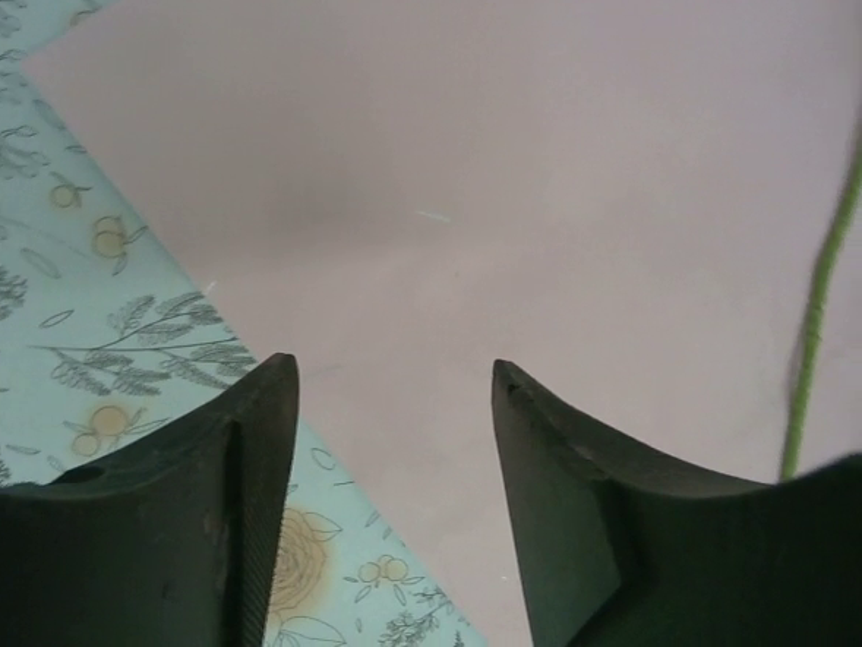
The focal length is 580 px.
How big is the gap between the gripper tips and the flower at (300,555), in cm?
10.6 cm.
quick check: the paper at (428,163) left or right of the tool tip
Right.
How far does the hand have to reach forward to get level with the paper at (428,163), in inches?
3.5 in.
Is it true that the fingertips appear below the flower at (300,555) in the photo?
No.
